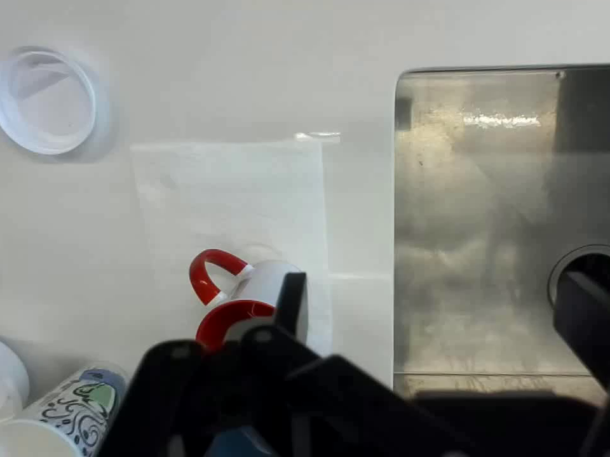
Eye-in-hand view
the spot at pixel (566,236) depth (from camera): 59.3cm
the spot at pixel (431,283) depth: 63.6cm
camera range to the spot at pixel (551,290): 61.8cm
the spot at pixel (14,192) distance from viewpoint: 48.3cm
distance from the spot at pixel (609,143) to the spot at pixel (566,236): 12.8cm
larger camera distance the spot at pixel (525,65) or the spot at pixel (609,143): The spot at pixel (609,143)
